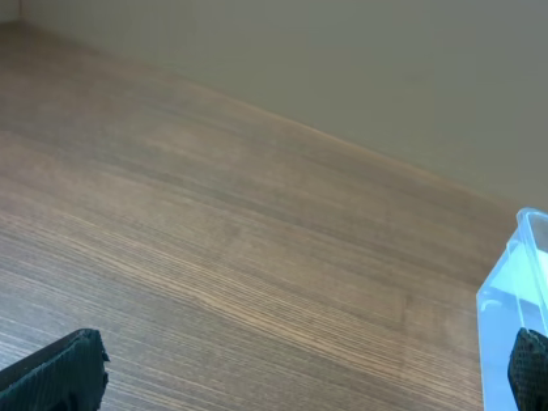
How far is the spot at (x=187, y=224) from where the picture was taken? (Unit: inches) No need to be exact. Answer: approximately 15 in
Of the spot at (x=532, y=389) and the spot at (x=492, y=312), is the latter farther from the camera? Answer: yes
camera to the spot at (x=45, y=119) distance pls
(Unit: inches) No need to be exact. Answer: approximately 18 in
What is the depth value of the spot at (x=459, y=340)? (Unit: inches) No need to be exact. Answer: approximately 14 in
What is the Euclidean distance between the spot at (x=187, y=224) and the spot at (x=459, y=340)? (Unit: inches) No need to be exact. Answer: approximately 10 in
